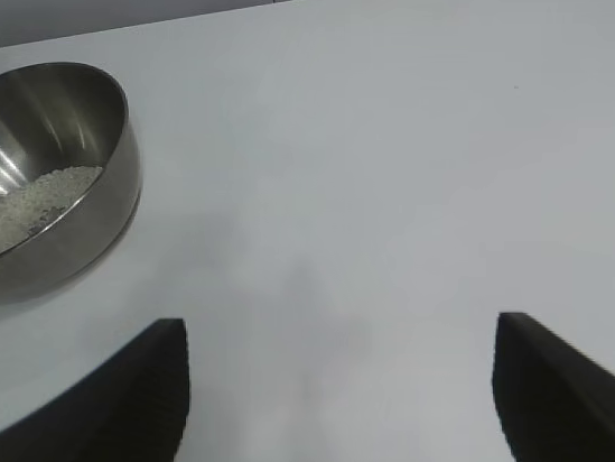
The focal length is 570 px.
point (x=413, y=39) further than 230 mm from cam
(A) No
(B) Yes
B

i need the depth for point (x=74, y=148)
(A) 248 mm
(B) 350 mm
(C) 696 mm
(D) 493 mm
D

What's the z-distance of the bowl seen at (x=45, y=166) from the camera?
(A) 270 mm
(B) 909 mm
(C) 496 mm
C

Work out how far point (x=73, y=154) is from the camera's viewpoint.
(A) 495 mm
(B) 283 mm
A

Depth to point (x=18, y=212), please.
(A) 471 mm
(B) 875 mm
A

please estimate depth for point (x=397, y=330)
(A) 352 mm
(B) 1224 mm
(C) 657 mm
A

